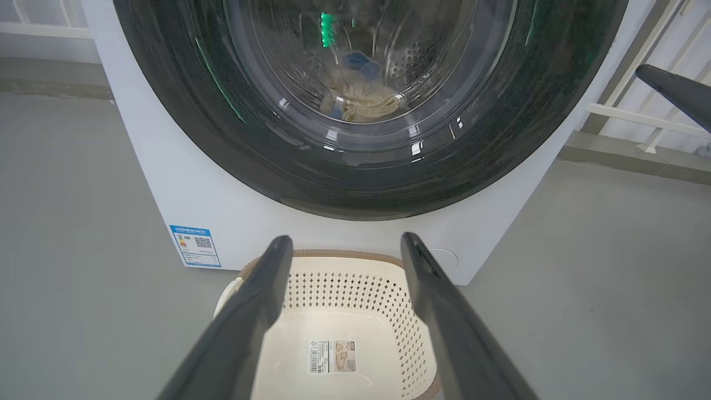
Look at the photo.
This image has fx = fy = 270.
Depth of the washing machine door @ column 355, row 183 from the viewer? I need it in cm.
Approximately 36.1 cm

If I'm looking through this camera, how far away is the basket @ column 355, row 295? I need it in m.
Approximately 0.498 m

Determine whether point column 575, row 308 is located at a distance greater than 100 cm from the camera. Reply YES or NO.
NO

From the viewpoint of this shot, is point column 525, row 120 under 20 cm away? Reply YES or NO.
NO

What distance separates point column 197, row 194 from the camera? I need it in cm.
Approximately 40.8 cm

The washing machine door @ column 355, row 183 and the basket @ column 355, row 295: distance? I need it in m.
Approximately 0.242 m

